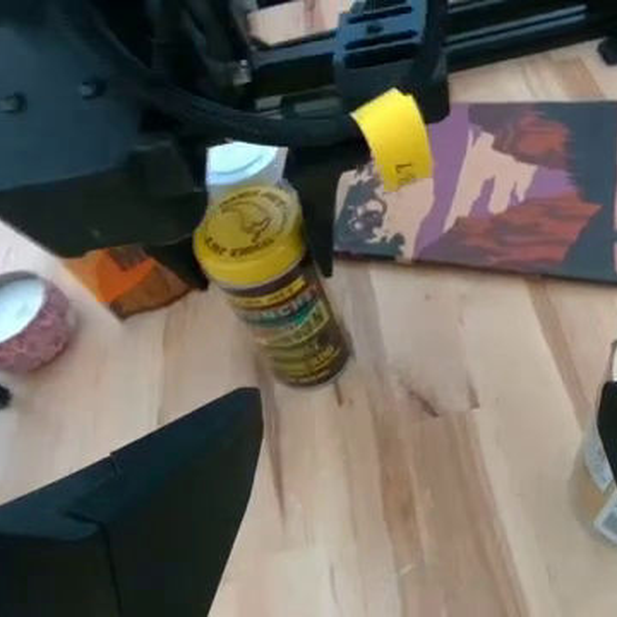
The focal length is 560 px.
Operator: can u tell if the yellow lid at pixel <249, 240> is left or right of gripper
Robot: left
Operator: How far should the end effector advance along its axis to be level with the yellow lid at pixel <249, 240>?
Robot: 126 millimetres
